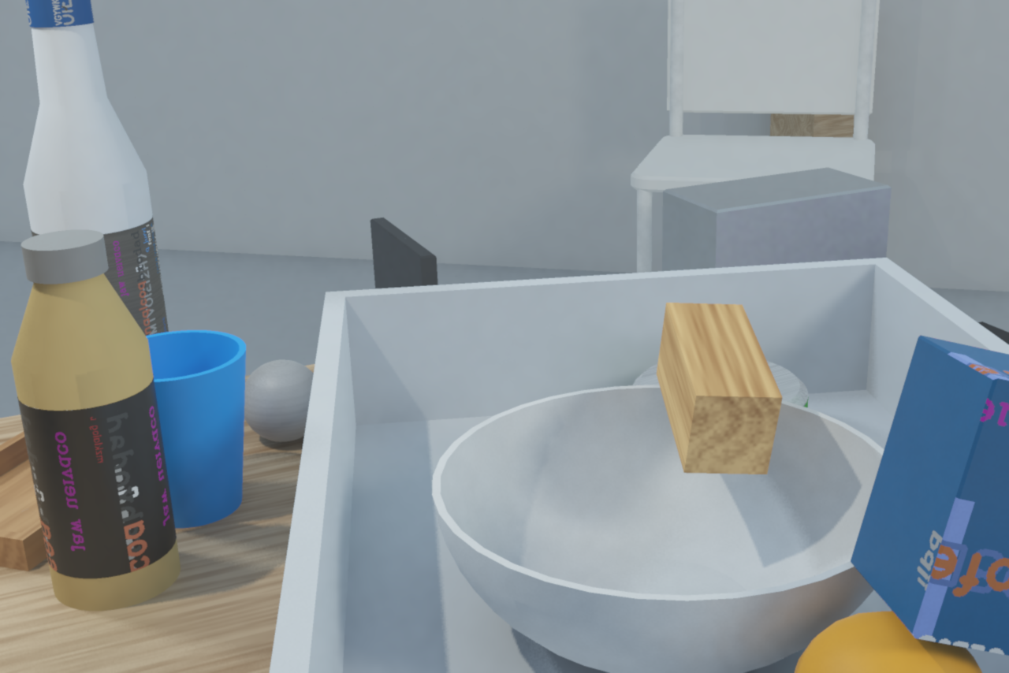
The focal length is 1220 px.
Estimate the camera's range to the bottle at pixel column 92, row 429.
about 47 cm
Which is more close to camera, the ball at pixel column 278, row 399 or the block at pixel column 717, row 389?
the block
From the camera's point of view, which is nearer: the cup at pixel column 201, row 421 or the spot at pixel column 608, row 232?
the cup at pixel column 201, row 421
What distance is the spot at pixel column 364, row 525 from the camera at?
about 55 cm
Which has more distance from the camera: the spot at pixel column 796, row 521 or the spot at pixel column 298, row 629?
the spot at pixel column 796, row 521
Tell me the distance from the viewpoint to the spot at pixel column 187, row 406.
about 53 cm
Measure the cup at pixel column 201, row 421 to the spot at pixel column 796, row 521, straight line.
about 26 cm
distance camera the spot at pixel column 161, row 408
about 53 cm
